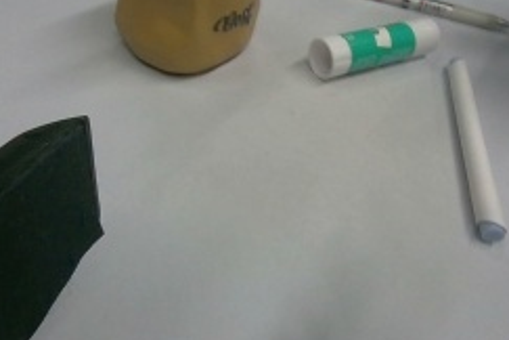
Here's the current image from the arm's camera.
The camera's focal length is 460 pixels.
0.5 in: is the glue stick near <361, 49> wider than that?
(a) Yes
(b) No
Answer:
(a)
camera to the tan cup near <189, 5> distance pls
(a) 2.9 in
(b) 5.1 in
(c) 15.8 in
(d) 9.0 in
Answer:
(d)
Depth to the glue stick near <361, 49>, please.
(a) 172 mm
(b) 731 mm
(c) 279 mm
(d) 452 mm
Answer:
(c)
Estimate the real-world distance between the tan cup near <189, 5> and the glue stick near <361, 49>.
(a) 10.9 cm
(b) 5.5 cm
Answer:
(a)
